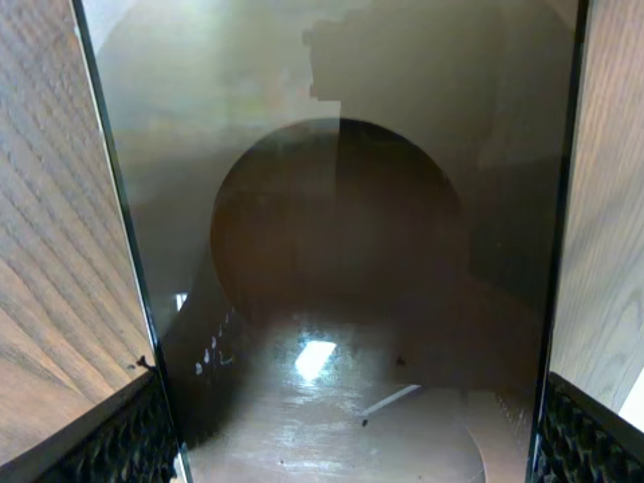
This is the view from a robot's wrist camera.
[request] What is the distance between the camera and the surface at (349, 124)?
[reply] It's 0.074 meters away.
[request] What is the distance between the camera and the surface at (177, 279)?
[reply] It's 0.087 meters away.
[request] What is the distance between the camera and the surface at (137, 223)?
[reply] It's 0.085 meters away.
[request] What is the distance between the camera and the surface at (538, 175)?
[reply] It's 0.072 meters away.
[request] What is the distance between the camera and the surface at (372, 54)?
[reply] It's 0.071 meters away.
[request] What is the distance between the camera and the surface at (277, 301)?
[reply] It's 0.085 meters away.
